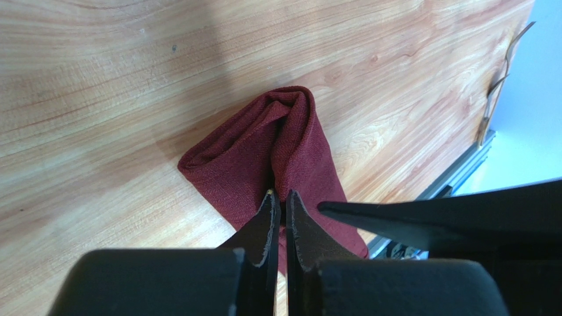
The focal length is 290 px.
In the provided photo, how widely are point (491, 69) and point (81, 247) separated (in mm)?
549

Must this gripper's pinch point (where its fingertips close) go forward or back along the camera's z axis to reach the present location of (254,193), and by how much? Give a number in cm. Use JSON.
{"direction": "forward", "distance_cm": 1.9}

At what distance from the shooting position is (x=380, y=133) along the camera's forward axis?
11.44 inches

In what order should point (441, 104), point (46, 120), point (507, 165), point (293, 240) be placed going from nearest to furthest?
point (293, 240), point (46, 120), point (441, 104), point (507, 165)

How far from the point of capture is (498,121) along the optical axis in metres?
0.608

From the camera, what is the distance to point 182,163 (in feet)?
0.496

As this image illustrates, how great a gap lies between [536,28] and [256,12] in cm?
56.0

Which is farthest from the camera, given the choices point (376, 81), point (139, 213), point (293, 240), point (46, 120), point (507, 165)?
point (507, 165)

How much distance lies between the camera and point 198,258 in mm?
32

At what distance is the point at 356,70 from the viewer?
0.224 metres

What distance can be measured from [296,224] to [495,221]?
0.293 feet

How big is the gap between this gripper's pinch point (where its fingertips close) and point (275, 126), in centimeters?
4.1

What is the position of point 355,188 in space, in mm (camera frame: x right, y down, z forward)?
(75, 29, 304)

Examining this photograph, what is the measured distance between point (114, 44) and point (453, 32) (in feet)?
1.075

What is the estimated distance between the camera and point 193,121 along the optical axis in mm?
152

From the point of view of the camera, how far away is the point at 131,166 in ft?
0.461

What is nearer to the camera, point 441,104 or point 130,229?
point 130,229

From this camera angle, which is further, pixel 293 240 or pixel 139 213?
pixel 139 213

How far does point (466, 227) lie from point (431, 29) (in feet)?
0.731

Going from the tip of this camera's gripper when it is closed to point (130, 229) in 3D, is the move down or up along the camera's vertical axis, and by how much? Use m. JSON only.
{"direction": "down", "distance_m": 0.018}

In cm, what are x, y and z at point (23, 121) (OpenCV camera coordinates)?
(-9.9, -1.5, 10.7)

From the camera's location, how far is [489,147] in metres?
0.645

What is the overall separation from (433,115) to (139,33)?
35.0 cm

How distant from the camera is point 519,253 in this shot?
0.126 meters

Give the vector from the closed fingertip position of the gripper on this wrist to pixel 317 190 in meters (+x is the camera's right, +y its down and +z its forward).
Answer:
(0.023, 0.001, 0.044)

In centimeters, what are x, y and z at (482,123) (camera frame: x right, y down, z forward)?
(36.7, -7.0, 52.4)
